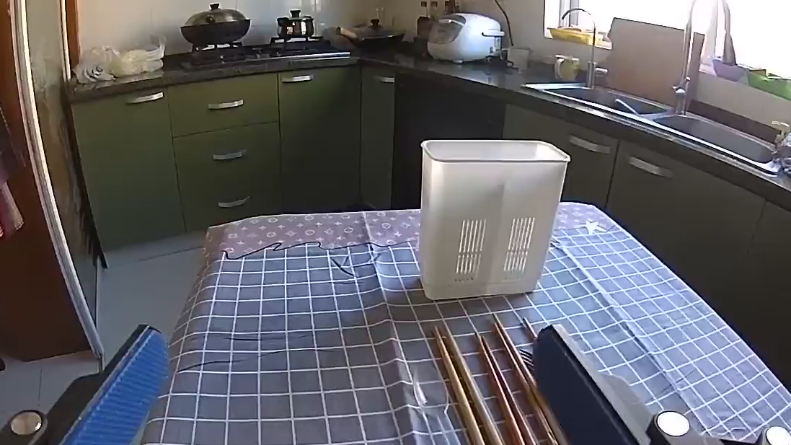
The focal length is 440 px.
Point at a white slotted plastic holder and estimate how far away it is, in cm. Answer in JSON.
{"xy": [490, 198], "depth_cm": 40.2}
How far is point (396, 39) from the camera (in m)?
2.116
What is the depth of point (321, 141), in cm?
200.8
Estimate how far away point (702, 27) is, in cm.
103.4
